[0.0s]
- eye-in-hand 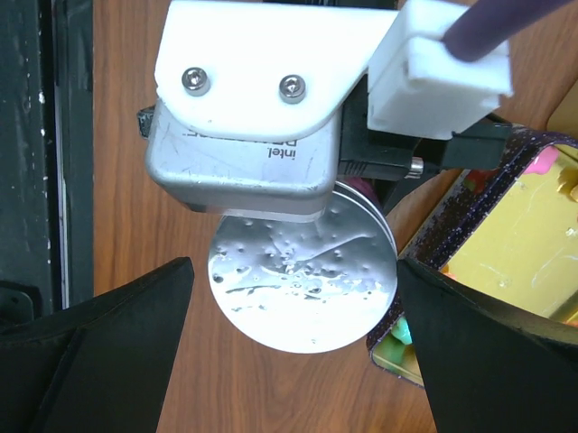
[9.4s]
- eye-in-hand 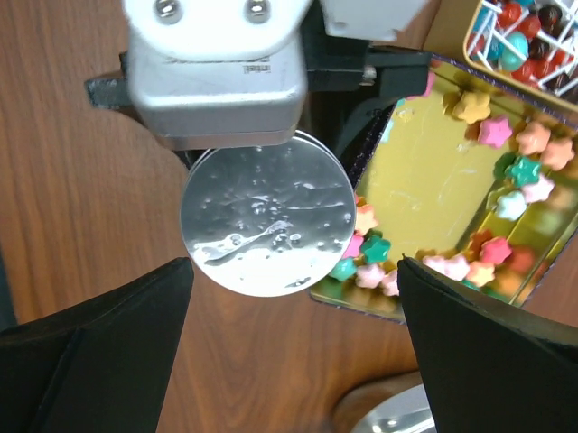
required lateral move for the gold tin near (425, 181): right
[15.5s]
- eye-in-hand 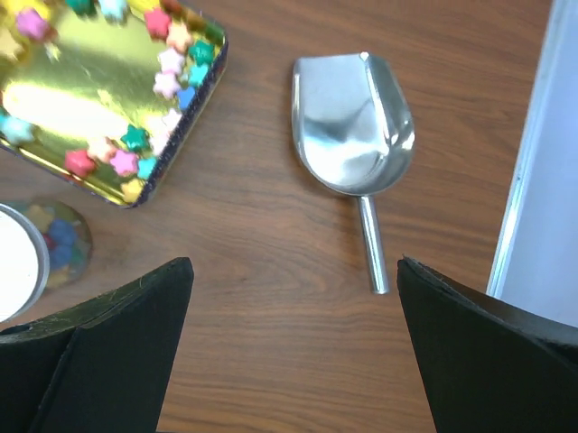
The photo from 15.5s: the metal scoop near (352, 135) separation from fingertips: 23.8cm
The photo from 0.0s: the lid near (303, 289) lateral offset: right 0.4cm
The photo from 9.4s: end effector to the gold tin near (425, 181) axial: 11.9cm
